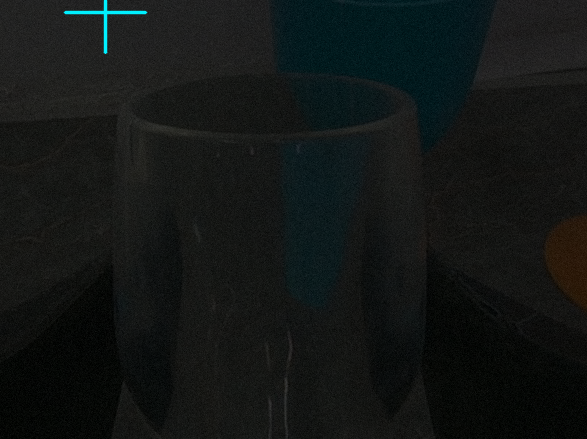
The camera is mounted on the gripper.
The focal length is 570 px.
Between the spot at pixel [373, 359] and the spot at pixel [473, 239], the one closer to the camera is the spot at pixel [373, 359].
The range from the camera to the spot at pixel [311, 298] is 0.099 m.
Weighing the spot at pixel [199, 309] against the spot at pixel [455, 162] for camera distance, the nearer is the spot at pixel [199, 309].
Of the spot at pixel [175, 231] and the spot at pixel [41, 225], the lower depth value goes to the spot at pixel [175, 231].
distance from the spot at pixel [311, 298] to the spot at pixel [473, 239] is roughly 0.238 m
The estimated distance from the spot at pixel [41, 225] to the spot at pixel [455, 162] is 0.253 m.
